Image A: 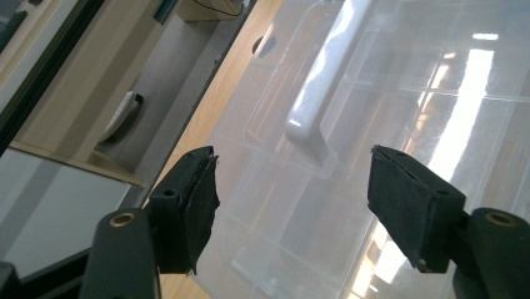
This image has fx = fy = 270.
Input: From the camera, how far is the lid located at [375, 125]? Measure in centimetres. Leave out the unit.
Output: 32.8
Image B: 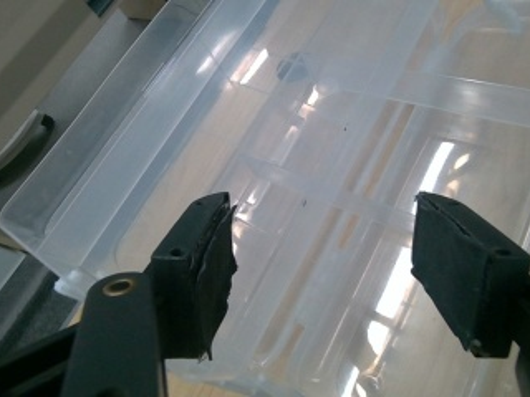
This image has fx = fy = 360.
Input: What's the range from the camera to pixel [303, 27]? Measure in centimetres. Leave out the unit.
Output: 46.4
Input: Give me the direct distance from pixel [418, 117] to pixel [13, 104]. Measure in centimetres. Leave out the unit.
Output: 122.3
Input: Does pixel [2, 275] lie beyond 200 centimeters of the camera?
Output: Nope
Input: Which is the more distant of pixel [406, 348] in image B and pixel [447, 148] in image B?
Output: pixel [447, 148] in image B
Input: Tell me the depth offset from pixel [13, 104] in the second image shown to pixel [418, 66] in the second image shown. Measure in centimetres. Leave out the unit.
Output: -75.8
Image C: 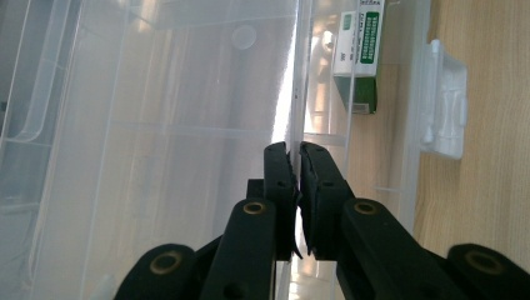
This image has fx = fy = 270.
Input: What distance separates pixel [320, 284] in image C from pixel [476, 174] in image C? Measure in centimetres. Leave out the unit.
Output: 16.7
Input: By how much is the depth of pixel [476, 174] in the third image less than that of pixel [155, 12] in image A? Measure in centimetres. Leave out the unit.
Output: 111.0
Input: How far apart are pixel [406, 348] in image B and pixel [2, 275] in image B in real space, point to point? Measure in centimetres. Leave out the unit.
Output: 136.9
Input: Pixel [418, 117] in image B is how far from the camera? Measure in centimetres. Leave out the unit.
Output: 34.5
